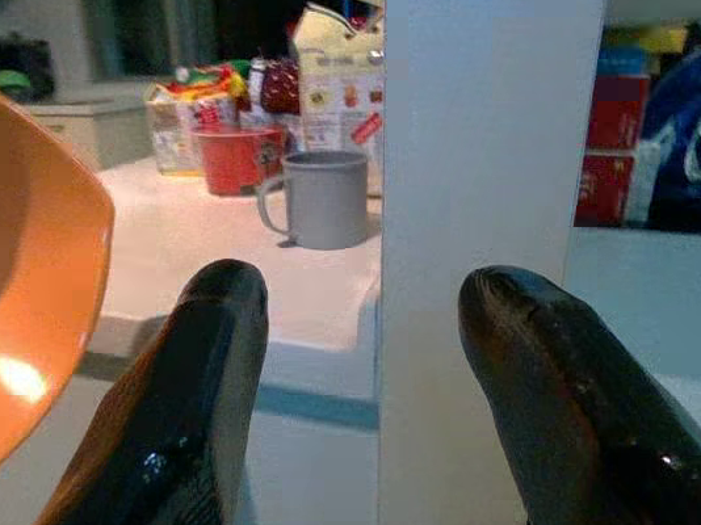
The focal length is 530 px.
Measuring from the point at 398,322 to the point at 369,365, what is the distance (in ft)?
0.12

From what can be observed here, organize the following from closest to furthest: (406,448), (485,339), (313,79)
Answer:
(485,339)
(406,448)
(313,79)

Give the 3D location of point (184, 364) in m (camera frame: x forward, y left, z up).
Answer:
(0.067, 0.021, -0.013)

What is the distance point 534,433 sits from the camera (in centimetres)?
7.6

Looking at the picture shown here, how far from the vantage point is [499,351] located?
88 millimetres

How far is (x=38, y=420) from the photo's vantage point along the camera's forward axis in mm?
264

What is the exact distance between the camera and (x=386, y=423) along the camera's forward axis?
344 millimetres

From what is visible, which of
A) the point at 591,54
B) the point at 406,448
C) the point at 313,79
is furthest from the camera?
the point at 313,79

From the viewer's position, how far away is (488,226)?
273 mm

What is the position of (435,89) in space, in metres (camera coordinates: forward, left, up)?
(0.255, -0.040, 0.083)

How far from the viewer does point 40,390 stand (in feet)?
0.90

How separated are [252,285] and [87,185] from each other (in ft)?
0.79

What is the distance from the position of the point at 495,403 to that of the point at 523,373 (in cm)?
1.6

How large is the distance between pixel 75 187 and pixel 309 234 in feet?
0.80

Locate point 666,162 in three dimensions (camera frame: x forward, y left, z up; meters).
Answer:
(0.767, -0.443, 0.142)

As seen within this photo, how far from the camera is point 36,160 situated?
28.3 centimetres

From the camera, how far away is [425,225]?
0.926 feet

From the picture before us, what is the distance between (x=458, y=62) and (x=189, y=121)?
0.61 metres

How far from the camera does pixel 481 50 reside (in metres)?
0.24

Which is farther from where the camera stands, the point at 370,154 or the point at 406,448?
the point at 370,154

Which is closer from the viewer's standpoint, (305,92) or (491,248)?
(491,248)

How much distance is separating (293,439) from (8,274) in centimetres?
21.3

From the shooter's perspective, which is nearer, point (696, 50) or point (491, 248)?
point (491, 248)
